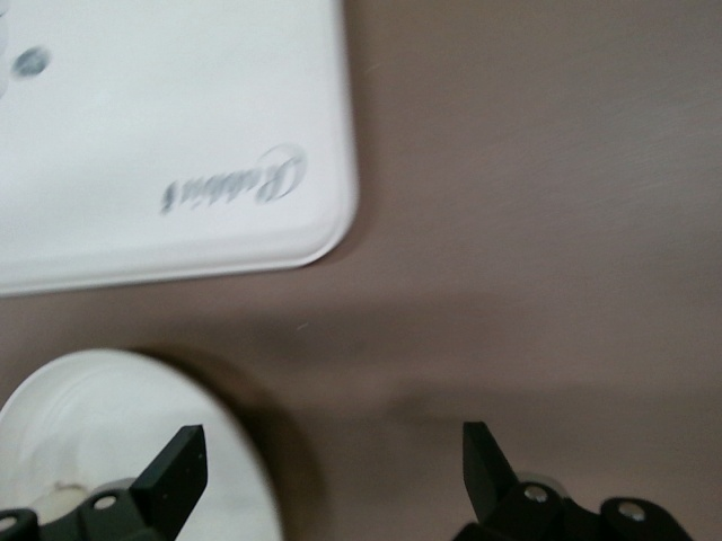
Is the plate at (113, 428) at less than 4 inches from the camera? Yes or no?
No

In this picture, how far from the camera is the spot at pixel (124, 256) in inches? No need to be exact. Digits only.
9

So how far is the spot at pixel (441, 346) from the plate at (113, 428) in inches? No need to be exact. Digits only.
7

